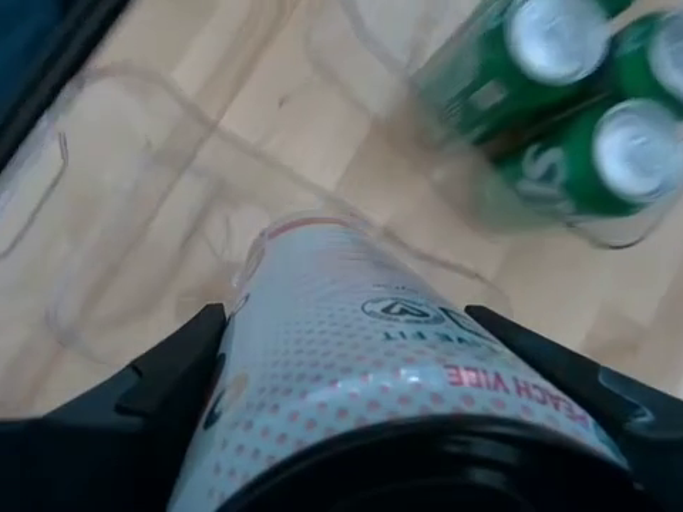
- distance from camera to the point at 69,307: 30.5 cm
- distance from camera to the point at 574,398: 6.8 cm
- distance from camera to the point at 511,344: 8.6 cm
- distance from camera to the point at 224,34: 34.0 cm
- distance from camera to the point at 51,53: 31.3 cm
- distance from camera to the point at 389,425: 5.4 cm
